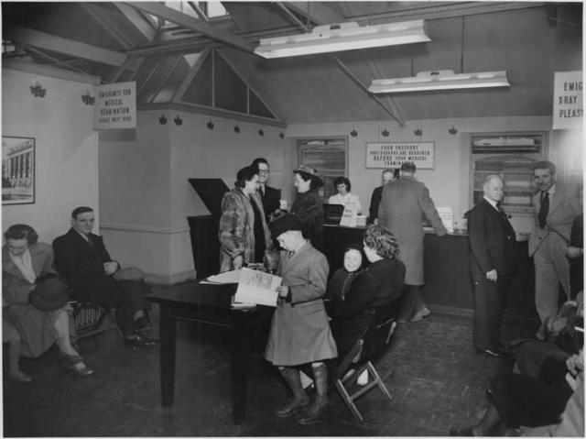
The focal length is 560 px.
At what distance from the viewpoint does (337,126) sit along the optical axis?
402 inches

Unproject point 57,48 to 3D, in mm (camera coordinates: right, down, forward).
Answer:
(-2496, -1813, 5961)

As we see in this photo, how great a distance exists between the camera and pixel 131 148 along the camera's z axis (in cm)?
805

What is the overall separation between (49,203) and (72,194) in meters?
0.30

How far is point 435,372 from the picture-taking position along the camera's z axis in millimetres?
4641

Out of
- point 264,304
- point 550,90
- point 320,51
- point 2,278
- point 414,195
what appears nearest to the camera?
point 264,304

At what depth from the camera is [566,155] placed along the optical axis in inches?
328

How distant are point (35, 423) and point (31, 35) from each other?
4015mm

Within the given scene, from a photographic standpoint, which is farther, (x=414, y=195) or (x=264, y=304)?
(x=414, y=195)

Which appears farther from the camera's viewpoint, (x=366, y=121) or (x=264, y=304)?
(x=366, y=121)

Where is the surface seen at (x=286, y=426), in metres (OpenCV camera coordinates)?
(-0.04, 1.35, 3.67)

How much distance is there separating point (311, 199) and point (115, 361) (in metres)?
2.44

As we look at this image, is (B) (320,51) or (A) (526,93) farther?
(A) (526,93)

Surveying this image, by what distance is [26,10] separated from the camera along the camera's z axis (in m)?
5.80

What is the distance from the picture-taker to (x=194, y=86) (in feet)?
26.7

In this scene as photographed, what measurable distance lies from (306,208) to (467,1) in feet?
8.89

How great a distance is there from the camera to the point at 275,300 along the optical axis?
3357 millimetres

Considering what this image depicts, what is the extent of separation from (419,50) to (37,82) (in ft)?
15.9

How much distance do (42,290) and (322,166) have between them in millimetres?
6766

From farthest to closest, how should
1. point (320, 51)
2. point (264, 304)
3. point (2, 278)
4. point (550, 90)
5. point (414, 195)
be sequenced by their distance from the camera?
1. point (550, 90)
2. point (414, 195)
3. point (320, 51)
4. point (2, 278)
5. point (264, 304)

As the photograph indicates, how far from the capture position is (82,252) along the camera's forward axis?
509 cm

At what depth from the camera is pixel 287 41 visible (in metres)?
4.95

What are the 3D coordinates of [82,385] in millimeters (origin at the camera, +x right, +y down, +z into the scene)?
(-1610, 1269, 4312)
